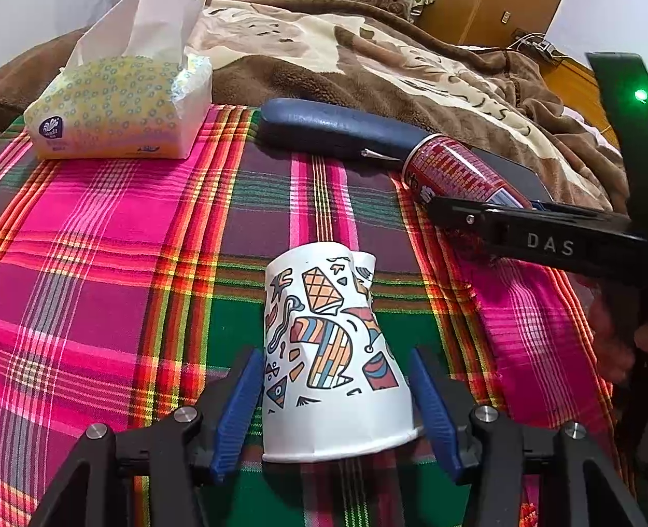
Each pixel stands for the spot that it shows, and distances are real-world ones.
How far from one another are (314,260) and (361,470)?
0.09 meters

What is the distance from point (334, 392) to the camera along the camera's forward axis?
96mm

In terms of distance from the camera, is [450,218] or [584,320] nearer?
[450,218]

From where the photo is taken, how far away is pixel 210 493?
0.289 ft

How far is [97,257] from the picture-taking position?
0.14m

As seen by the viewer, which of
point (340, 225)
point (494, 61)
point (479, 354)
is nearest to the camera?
point (479, 354)

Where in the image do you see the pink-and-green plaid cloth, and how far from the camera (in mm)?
(82, 268), 129 mm

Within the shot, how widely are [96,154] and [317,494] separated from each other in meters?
0.24

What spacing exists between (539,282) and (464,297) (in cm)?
8.6

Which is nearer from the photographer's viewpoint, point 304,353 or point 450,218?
point 304,353

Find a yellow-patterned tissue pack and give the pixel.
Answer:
(118, 113)

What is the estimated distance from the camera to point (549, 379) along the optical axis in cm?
14.8

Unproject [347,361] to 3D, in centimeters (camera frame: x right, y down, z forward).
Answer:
(0.7, 3.3, 10.2)

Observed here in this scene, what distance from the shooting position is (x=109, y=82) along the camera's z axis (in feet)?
0.50

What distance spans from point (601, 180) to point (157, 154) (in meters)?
0.97

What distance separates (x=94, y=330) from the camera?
0.11 metres

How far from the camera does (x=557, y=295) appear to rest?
19.8 cm

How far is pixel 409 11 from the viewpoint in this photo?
176.6cm

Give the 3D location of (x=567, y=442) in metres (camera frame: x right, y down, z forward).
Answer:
(0.061, 0.045, 0.054)
